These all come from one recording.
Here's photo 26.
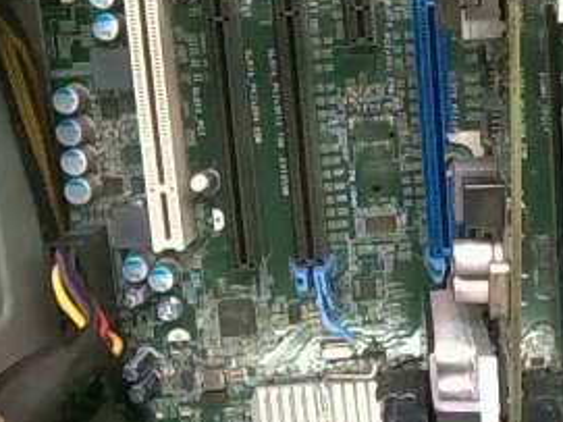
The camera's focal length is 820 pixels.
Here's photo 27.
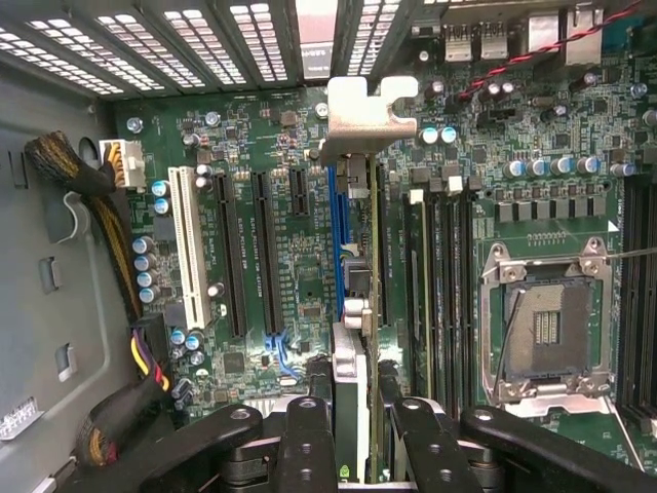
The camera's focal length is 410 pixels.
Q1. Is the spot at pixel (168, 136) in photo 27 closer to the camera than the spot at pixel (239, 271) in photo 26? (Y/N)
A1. Y

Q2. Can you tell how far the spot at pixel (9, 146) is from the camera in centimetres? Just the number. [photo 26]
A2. 25

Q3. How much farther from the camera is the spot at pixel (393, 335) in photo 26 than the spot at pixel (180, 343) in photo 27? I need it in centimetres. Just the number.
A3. 4

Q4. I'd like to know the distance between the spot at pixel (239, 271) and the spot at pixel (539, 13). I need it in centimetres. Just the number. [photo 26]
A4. 12

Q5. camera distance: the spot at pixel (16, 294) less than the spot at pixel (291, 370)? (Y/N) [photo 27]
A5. Y

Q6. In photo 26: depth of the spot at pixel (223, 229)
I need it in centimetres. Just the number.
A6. 26

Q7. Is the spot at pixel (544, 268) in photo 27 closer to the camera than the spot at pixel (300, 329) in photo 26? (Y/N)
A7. Y

